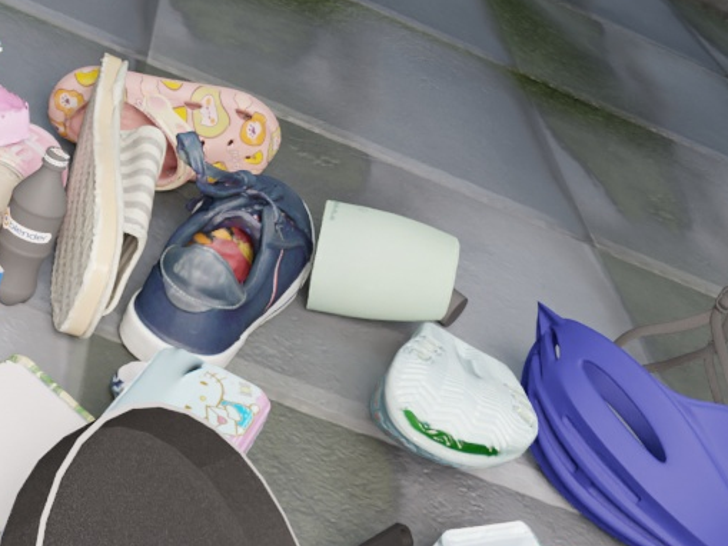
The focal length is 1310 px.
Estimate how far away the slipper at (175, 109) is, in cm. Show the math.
Edge pixels: (46, 111), (278, 150)
Physical span across the view ≈ 19.0 cm
Span in the image = √((278 - 46)² + (150 - 111)²) = 235 px
Depth = focal length · physical span / span in the image = 1310 · 19.0 / 235 = 105.9 cm
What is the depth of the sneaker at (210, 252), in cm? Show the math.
Edge pixels: (201, 140), (135, 359)
Physical span across the view ≈ 16.6 cm
Span in the image = √((201 - 135)² + (359 - 140)²) = 229 px
Depth = focal length · physical span / span in the image = 1310 · 16.6 / 229 = 95.0 cm
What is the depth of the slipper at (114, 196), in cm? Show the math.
Edge pixels: (125, 63), (66, 334)
Physical span across the view ≈ 19.1 cm
Span in the image = √((125 - 66)² + (334 - 63)²) = 277 px
Depth = focal length · physical span / span in the image = 1310 · 19.1 / 277 = 90.3 cm
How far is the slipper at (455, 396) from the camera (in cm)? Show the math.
Edge pixels: (388, 366), (528, 448)
Physical span across the view ≈ 11.2 cm
Span in the image = √((528 - 388)² + (448 - 366)²) = 162 px
Depth = focal length · physical span / span in the image = 1310 · 11.2 / 162 = 90.6 cm
